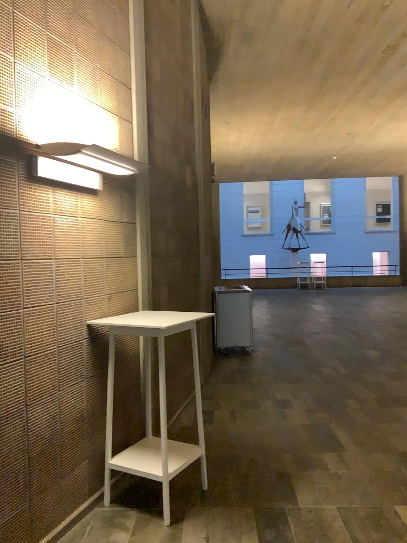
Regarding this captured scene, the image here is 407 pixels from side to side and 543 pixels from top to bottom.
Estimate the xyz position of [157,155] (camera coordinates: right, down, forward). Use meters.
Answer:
(-0.42, -1.02, 4.14)

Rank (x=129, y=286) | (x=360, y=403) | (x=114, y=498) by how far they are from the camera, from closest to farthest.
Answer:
(x=114, y=498) → (x=129, y=286) → (x=360, y=403)

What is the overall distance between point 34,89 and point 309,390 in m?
4.05

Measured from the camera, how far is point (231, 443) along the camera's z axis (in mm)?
3695

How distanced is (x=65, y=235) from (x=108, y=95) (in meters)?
1.10

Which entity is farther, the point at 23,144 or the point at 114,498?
the point at 114,498

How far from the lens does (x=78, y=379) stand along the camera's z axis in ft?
9.06

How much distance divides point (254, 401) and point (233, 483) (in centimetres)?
167

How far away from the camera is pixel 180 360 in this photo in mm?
4426

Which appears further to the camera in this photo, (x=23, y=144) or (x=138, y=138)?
(x=138, y=138)

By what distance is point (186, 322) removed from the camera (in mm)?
2891

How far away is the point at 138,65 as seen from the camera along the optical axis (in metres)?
3.49

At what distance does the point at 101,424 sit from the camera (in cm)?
298

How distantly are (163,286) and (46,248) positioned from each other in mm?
1790

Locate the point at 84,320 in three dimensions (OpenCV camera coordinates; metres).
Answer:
(-0.74, 0.34, 2.82)

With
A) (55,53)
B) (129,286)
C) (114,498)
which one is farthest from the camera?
(129,286)

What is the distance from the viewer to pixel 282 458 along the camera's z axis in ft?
11.2

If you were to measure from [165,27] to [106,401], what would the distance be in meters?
3.42

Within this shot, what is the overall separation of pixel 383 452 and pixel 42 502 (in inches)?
98.9

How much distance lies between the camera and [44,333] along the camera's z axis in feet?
8.10

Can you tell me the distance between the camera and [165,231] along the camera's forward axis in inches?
168

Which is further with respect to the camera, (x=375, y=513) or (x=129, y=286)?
(x=129, y=286)

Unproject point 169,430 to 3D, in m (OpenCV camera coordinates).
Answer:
(-0.27, 1.33, 3.65)
